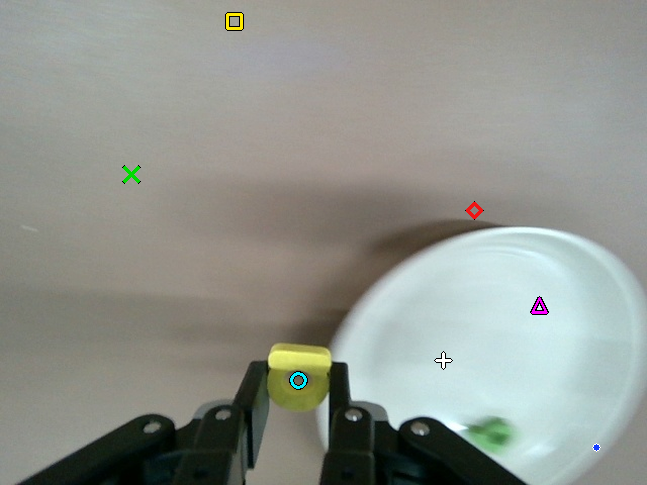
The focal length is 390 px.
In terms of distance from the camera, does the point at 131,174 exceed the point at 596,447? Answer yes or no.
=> No.
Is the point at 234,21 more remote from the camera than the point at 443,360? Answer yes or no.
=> No.
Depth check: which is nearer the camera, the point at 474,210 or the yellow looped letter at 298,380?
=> The yellow looped letter at 298,380.
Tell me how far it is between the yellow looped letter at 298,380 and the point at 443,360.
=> 12.1 cm.
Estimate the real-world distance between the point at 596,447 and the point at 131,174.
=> 32.4 cm.
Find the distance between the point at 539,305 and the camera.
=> 24.0 cm.
